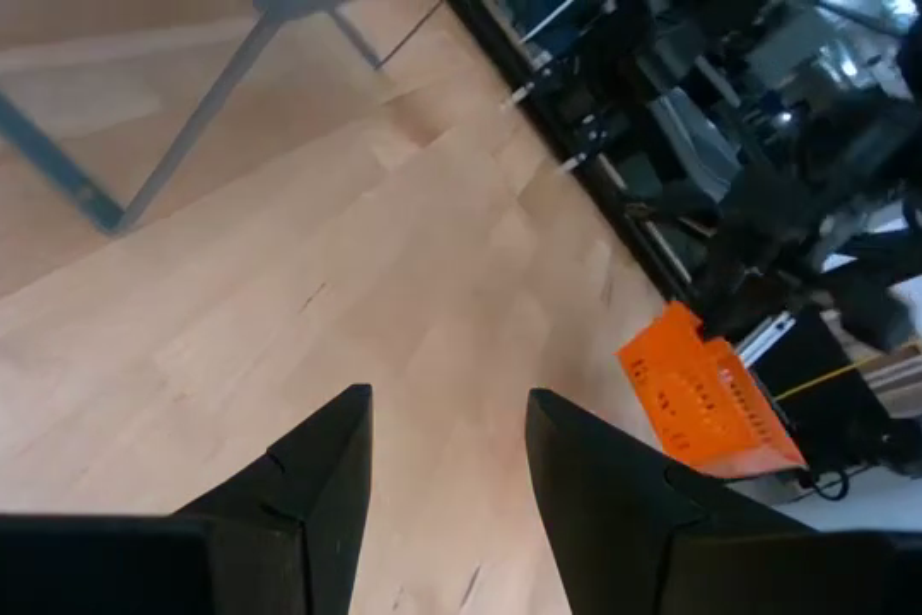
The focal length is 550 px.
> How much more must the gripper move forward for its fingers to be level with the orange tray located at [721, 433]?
0.261 metres.
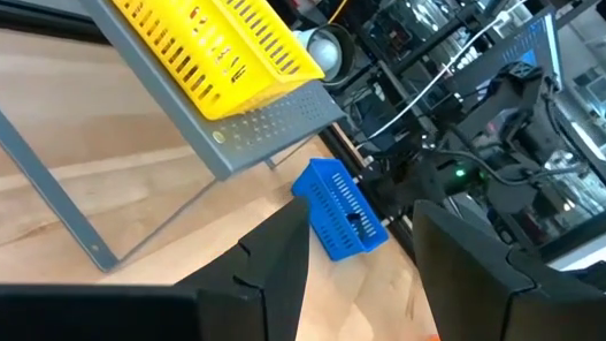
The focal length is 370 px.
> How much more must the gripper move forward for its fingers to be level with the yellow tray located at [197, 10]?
0.126 metres.
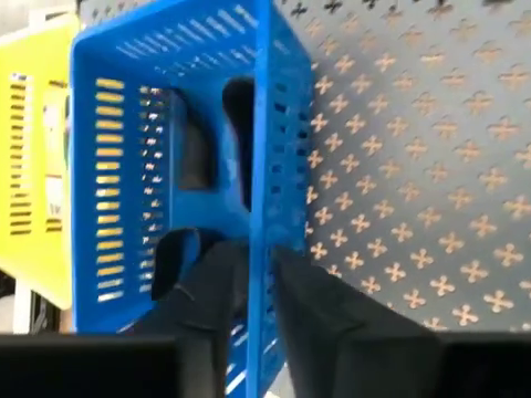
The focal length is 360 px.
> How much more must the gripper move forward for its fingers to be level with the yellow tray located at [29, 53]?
0.160 metres.
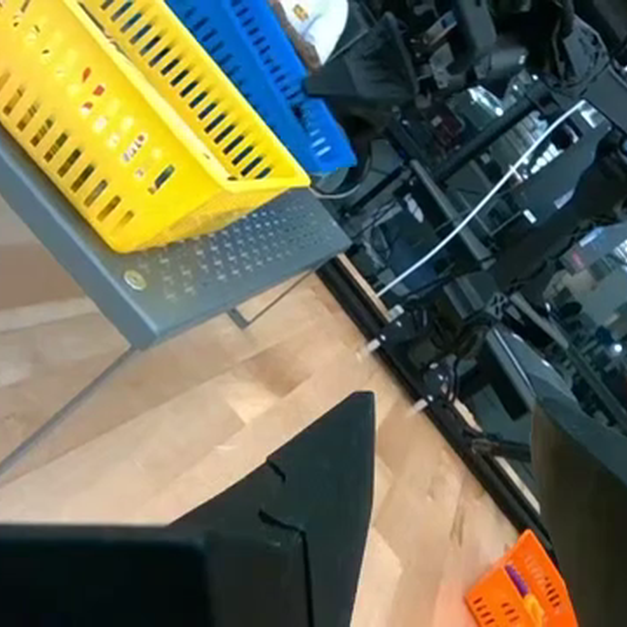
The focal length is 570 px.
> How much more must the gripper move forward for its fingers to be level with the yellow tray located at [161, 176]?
0.105 metres.
